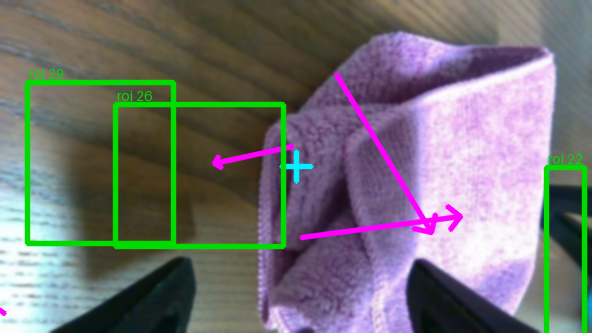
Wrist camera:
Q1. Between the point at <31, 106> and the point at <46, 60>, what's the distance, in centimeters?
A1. 1.3cm.

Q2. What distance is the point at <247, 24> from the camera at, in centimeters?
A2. 10.8cm.

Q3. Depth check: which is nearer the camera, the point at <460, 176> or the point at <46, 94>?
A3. The point at <46, 94>.

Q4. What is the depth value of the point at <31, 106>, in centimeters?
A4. 8.3cm.

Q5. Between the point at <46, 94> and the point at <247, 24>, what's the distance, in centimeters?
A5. 6.6cm.

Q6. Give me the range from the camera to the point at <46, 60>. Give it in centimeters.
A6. 8.3cm.

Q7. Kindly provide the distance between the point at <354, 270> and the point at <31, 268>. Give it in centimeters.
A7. 9.7cm.

